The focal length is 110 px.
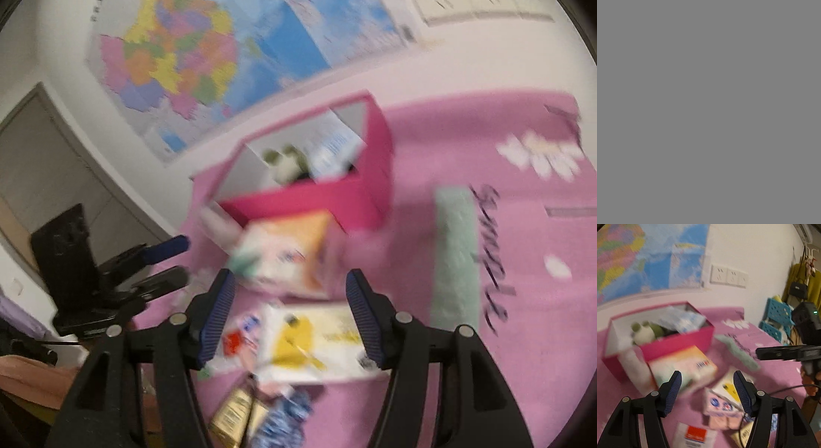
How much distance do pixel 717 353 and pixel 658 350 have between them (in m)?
0.177

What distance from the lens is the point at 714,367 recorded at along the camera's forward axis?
21.4cm

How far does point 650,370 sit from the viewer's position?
0.612ft

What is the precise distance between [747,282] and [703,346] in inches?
18.51

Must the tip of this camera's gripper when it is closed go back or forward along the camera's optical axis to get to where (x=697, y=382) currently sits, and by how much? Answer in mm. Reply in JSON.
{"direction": "forward", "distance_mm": 65}

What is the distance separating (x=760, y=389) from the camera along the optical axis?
22.9 centimetres

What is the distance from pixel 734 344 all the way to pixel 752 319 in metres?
0.479

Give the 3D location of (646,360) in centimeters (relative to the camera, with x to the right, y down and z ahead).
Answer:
(-13.2, 4.8, 19.3)

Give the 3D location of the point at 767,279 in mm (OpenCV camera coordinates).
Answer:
(416, -415, 602)

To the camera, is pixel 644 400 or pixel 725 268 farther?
pixel 725 268

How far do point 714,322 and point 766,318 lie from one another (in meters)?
0.562

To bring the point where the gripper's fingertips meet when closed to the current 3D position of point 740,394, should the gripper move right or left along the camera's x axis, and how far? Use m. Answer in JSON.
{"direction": "right", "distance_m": 0.031}

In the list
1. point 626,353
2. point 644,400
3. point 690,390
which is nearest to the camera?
point 644,400

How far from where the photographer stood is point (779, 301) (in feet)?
2.189

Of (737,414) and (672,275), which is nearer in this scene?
(737,414)

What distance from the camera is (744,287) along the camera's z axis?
0.538m

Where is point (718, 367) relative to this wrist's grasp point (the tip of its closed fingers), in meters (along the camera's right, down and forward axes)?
(0.027, 0.039, 0.151)

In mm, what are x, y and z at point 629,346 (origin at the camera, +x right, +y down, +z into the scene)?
(-262, 28, 276)

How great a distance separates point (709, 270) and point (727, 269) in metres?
0.098

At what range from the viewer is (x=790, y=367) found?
308 millimetres

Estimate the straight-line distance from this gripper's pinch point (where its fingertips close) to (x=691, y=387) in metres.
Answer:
0.087

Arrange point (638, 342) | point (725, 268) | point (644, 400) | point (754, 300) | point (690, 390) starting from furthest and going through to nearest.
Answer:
1. point (754, 300)
2. point (725, 268)
3. point (638, 342)
4. point (690, 390)
5. point (644, 400)

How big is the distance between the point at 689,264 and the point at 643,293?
19.9 centimetres

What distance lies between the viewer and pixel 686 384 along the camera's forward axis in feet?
0.572

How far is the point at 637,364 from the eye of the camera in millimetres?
139

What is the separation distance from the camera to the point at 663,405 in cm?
5.9

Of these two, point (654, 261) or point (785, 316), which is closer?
point (654, 261)
